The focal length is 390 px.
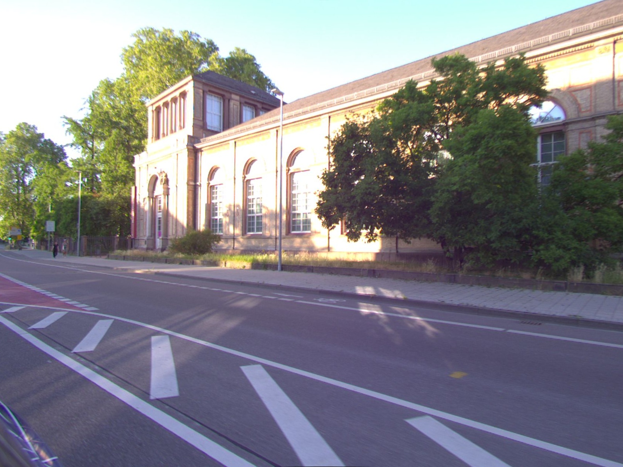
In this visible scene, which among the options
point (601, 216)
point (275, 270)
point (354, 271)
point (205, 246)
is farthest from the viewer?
point (205, 246)

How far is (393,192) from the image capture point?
48.2ft

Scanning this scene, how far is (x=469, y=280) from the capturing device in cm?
1299

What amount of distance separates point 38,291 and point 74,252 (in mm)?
37255

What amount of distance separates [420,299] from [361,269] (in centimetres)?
570

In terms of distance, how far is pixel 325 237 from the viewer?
24.7 m

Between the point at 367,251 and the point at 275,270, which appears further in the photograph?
the point at 367,251

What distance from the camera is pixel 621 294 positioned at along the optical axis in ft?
33.5

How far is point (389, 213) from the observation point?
47.0 feet

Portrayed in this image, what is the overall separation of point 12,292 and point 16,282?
4.25 meters

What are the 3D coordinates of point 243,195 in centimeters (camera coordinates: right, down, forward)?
(-534, -292, 3083)

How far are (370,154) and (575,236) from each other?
6811 millimetres

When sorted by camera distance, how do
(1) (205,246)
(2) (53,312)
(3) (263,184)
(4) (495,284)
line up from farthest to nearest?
(3) (263,184), (1) (205,246), (4) (495,284), (2) (53,312)

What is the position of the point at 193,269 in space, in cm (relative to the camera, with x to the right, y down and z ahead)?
(-652, 195, 2178)

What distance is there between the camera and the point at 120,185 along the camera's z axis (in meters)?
51.1

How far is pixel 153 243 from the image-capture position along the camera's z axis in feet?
131

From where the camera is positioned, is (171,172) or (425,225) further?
(171,172)

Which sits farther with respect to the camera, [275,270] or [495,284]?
[275,270]

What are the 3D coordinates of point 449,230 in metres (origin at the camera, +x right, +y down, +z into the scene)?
(4.88, -0.12, 13.58)

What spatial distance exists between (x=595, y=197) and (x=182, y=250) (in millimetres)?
24158

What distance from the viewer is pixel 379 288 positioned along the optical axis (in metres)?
12.5

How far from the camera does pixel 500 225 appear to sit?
12.3 meters

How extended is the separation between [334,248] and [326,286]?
11.1 metres
